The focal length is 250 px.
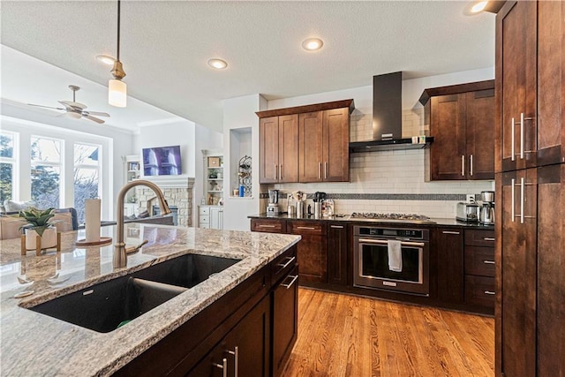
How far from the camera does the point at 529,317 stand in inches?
47.7

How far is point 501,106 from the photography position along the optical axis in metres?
1.46

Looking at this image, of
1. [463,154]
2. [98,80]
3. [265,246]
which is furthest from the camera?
[98,80]

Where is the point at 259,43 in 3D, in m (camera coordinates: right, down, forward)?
(-0.24, -1.48, 2.51)

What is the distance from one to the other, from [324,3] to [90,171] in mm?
7958

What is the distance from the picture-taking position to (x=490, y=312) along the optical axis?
2521 mm

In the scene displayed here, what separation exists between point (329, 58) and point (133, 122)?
21.5ft

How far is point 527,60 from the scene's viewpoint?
1216 millimetres

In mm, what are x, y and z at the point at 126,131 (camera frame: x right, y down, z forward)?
(-4985, -1836, 7863)

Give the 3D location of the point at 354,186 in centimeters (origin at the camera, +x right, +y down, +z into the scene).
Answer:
(106, -3, 361)

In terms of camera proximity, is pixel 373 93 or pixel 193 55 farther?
pixel 373 93

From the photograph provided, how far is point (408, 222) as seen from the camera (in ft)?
9.01

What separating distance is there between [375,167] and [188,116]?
3831 millimetres

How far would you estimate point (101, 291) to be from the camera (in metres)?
1.05

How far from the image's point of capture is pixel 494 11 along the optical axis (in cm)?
150

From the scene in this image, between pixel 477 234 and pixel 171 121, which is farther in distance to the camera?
pixel 171 121

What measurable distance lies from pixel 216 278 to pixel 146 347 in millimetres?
400

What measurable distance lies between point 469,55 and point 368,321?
3.05 meters

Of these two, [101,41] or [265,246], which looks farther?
[101,41]

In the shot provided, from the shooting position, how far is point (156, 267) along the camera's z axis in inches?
51.6

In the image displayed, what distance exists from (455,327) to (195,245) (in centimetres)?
251

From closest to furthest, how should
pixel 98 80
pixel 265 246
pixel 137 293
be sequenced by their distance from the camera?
1. pixel 137 293
2. pixel 265 246
3. pixel 98 80

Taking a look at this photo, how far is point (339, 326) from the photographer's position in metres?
2.34
